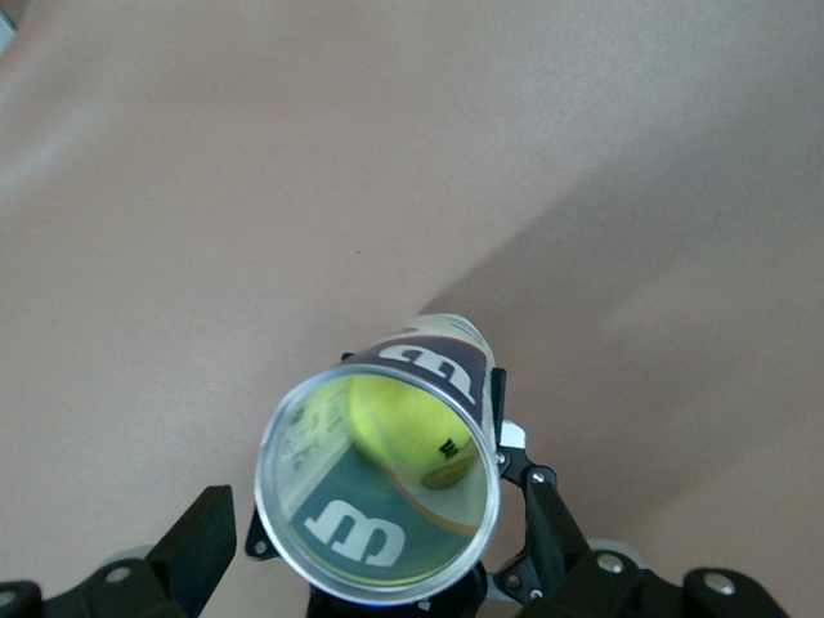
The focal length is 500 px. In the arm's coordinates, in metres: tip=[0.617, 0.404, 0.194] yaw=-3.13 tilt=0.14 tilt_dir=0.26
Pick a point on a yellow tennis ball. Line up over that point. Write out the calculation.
Yellow tennis ball: at (404, 419)
Going straight down, the gripper lands at: (405, 430)
Error right in the picture ≈ -0.001 m
Error up in the picture ≈ 0.005 m
Picture right, in the arm's axes = (cos(yaw), sin(yaw)) = (cos(-3.13), sin(-3.13)) = (-1.000, -0.012)
Picture up, in the arm's axes = (-sin(yaw), cos(yaw)) = (0.012, -1.000)
Move = error right × picture right + error up × picture up = -0.001 × (-1.000, -0.012) + 0.005 × (0.012, -1.000) = (0.001, -0.005) m
New position = tip + move = (0.617, 0.404) + (0.001, -0.005) = (0.618, 0.399) m
Distance to move = √(0.001² + (-0.005)²) = 0.005 m
Lined up to begin with (within 0.02 m)? 0.005 < 0.02, so yes
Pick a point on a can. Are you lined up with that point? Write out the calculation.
Can: at (368, 534)
Going straight down, the gripper lands at: (405, 430)
Error right in the picture ≈ -0.008 m
Error up in the picture ≈ -0.025 m
Picture right, in the arm's axes = (cos(yaw), sin(yaw)) = (cos(-3.13), sin(-3.13)) = (-1.000, -0.012)
Picture up, in the arm's axes = (-sin(yaw), cos(yaw)) = (0.012, -1.000)
Move = error right × picture right + error up × picture up = -0.008 × (-1.000, -0.012) + (-0.025) × (0.012, -1.000) = (0.008, 0.025) m
New position = tip + move = (0.617, 0.404) + (0.008, 0.025) = (0.625, 0.429) m
Distance to move = √(0.008² + 0.025²) = 0.026 m
Lined up (within 0.02 m)? 0.026 ≥ 0.02, so no
